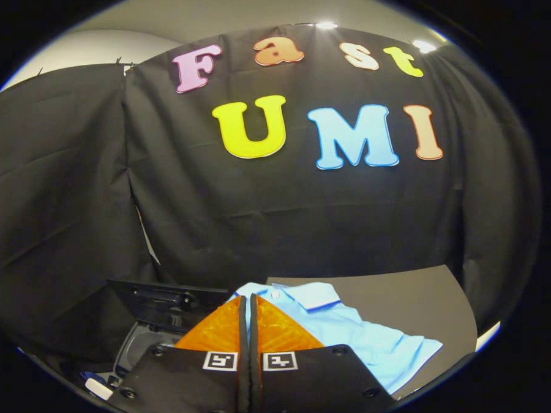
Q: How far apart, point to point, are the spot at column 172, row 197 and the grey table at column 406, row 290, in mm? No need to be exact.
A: around 1052 millimeters
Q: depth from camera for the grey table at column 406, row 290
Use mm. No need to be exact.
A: around 452 millimeters
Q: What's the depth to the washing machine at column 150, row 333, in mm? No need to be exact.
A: around 387 millimeters
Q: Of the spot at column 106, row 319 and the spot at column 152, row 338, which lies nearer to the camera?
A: the spot at column 152, row 338
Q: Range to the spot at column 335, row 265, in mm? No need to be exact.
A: around 1034 millimeters
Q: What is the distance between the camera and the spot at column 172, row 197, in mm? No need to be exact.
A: around 887 millimeters
